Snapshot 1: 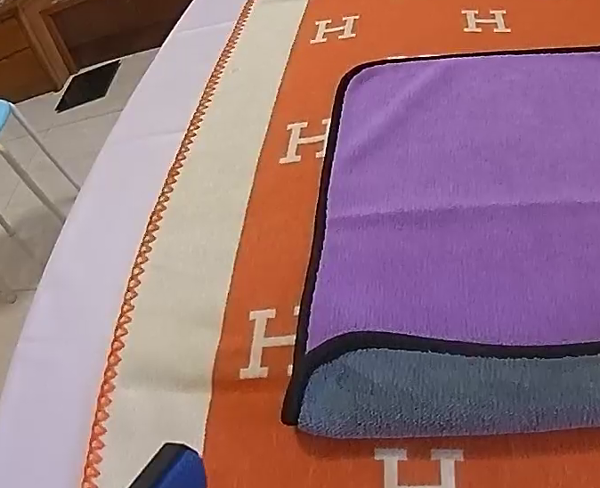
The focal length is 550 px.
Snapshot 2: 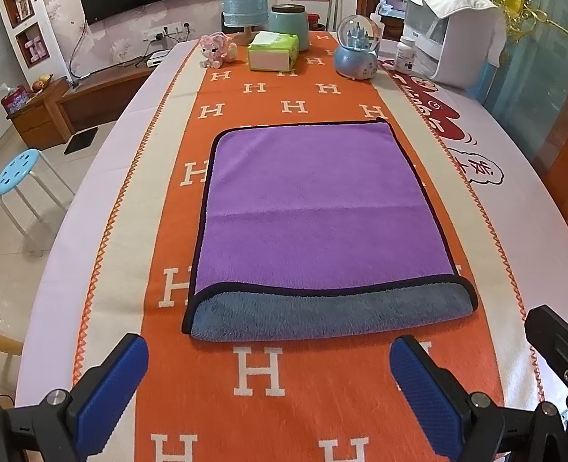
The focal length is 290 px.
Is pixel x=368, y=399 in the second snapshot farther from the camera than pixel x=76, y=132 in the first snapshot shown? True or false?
false
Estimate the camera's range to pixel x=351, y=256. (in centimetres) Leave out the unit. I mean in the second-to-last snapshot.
34
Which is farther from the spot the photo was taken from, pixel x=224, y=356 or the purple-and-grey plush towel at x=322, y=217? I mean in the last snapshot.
purple-and-grey plush towel at x=322, y=217
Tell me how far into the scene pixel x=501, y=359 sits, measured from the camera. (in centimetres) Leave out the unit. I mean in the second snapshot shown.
23
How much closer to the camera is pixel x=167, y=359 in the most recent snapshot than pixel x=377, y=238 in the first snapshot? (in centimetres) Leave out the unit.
11
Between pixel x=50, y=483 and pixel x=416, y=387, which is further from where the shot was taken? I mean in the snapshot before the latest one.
pixel x=50, y=483
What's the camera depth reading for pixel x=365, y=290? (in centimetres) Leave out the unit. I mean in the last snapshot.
27
